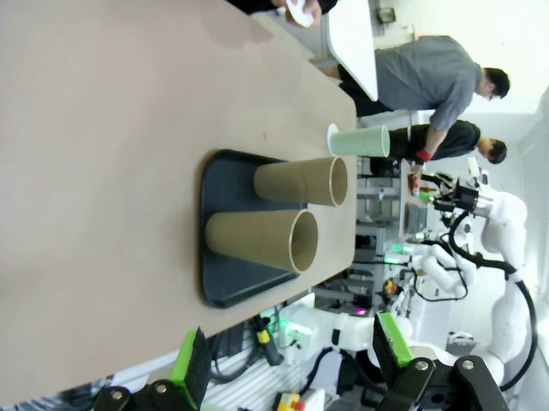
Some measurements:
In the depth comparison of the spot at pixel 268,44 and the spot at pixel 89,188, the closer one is the spot at pixel 89,188.
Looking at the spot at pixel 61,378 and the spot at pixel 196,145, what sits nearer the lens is the spot at pixel 61,378.
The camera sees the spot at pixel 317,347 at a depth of 93 centimeters.
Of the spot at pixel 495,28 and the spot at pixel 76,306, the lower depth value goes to the spot at pixel 76,306.
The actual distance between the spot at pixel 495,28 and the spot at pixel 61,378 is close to 414 centimeters.
